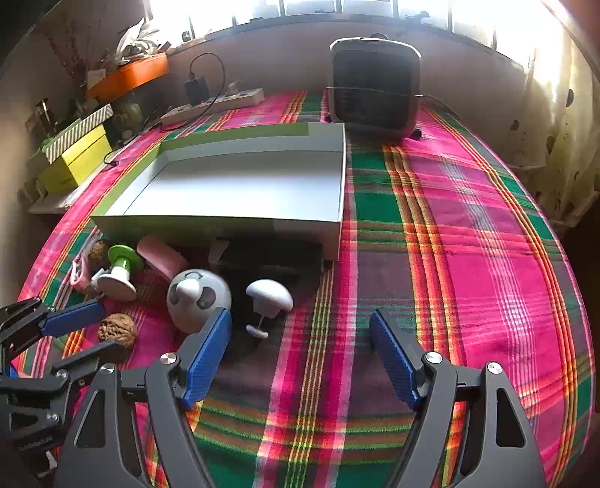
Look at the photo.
Input: Is the small heater at x=375, y=86 nearer to the point the photo was taken from than the panda ball at x=198, y=299?
Options: Yes | No
Output: No
Input: Camera distance of the white knob at x=269, y=297?
Options: 0.212 metres | 0.113 metres | 0.060 metres | 0.032 metres
Output: 0.113 metres
Input: Out of the power strip at x=217, y=106 and the spot at pixel x=134, y=158, which is closer in?
Options: the spot at pixel x=134, y=158 | the power strip at x=217, y=106
Output: the spot at pixel x=134, y=158
